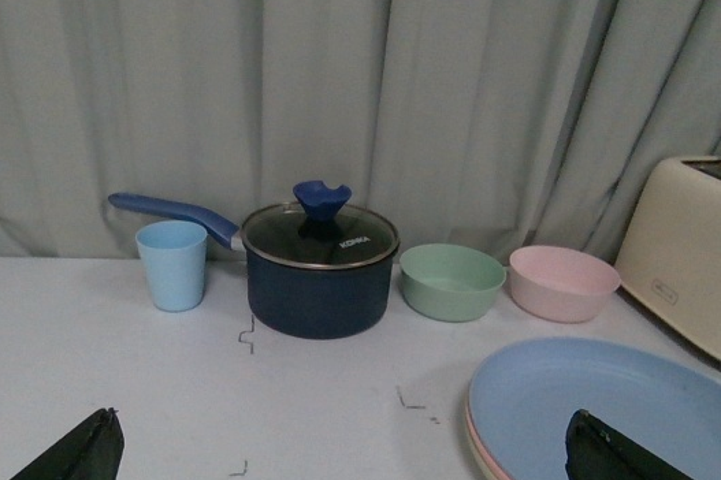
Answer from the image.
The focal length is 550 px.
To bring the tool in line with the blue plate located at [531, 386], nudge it right.
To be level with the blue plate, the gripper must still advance 31 centimetres.
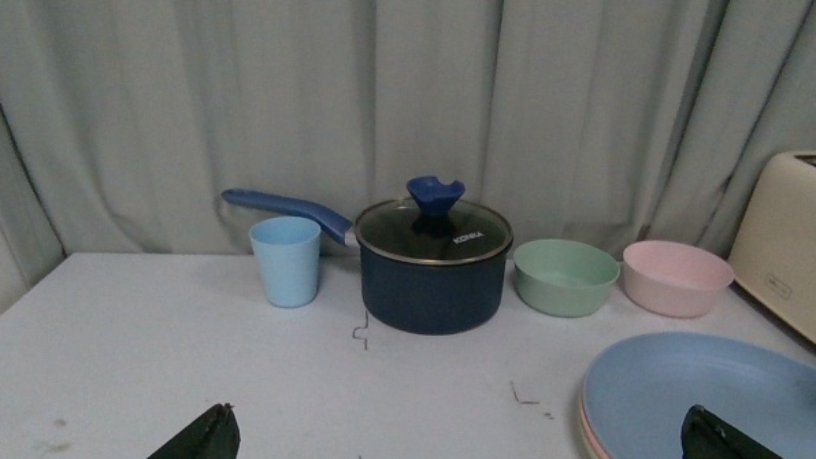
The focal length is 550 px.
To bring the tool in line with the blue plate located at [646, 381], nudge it right.
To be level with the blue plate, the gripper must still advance 31 centimetres.
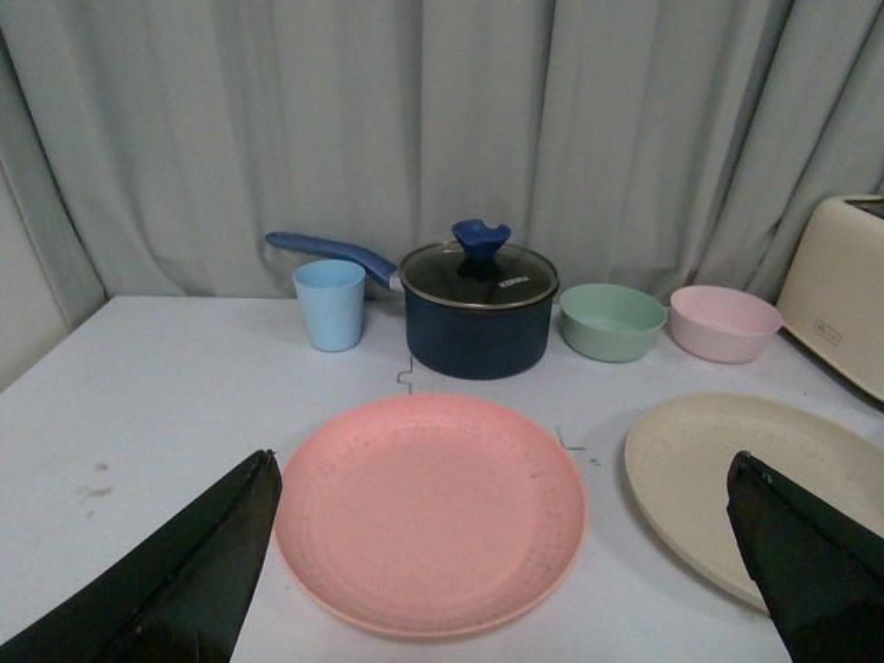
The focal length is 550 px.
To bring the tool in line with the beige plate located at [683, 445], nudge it right.
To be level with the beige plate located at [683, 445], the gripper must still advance 29 centimetres.
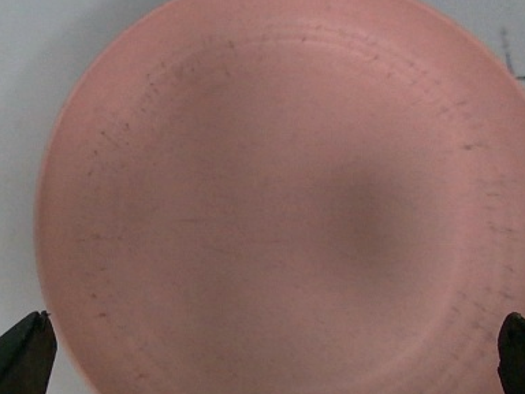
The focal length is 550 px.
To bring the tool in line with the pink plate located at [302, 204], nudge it right.
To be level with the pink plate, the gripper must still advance 14 centimetres.
